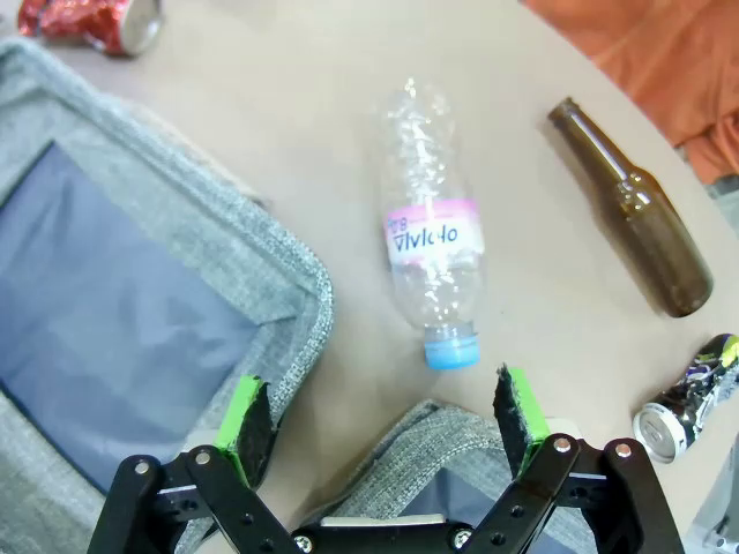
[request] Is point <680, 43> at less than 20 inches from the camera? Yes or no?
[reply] Yes.
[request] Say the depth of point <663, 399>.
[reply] The depth is 10.5 inches.
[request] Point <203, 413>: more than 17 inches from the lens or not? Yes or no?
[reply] No.
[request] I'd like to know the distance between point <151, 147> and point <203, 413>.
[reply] About 6.3 inches, straight-line.
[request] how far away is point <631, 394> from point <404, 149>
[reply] It's about 10.4 inches.
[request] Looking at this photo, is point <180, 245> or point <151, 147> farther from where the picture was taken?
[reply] It would be point <180, 245>.
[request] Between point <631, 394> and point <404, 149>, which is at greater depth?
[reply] Point <631, 394> is further away.
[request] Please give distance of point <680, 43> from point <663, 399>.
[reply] roughly 13.9 inches
